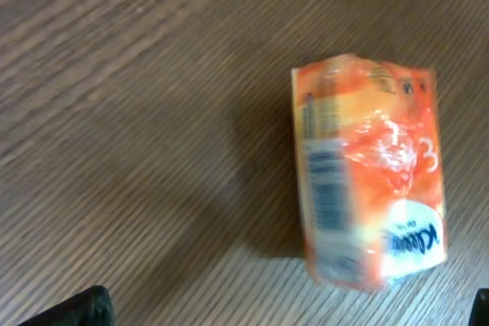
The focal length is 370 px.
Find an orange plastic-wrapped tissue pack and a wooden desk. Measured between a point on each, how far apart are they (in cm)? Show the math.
Orange plastic-wrapped tissue pack: at (370, 176), depth ≈ 11.7 cm
Wooden desk: at (100, 100), depth ≈ 11.3 cm
Difference in the image plane ≈ 8.6 cm
Depth difference = 11.7 - 11.3 = 0.4 cm
Straight-line distance = √(difference in the image plane² + depth difference²) = √(8.6² + 0.4²) = 8.6 cm
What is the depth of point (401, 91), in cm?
12.2
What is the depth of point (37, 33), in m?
0.106
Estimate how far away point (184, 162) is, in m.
0.122
